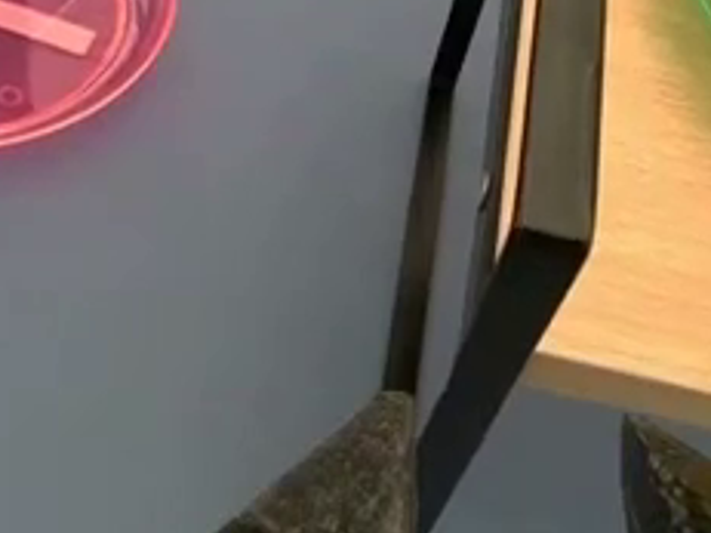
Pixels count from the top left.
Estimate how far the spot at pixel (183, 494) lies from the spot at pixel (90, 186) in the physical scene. 10.8 centimetres
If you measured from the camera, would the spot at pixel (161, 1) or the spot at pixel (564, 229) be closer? the spot at pixel (564, 229)
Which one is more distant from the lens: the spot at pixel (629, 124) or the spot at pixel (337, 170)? the spot at pixel (337, 170)
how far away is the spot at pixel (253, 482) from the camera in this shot 28.5 centimetres
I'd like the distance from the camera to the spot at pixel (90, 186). 32.8 centimetres
